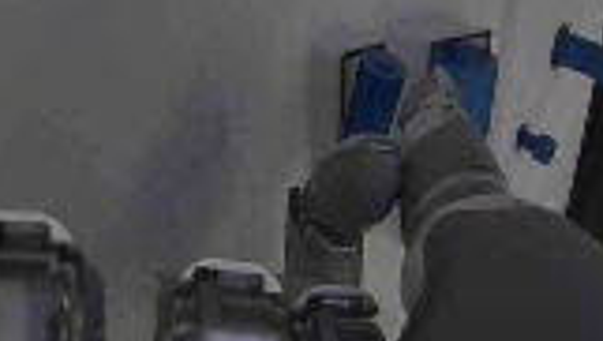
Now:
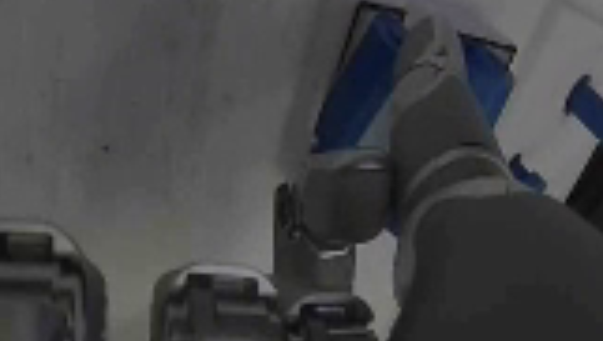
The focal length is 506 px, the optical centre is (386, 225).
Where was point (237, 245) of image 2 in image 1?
hidden
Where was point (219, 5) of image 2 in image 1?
[225, 115]
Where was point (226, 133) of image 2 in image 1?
[261, 221]
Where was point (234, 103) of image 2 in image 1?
[260, 192]
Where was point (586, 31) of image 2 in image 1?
out of view
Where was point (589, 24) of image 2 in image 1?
out of view
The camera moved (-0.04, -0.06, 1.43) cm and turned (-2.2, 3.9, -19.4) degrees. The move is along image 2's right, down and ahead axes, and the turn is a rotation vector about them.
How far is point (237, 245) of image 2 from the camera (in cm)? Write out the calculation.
In image 1: hidden, so can't triangulate
Depth by eye ≈ 18.6 cm
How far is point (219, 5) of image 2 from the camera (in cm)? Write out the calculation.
In image 1: (225, 115)
Lens distortion: too large to triangulate
Depth by eye ≈ 12.8 cm
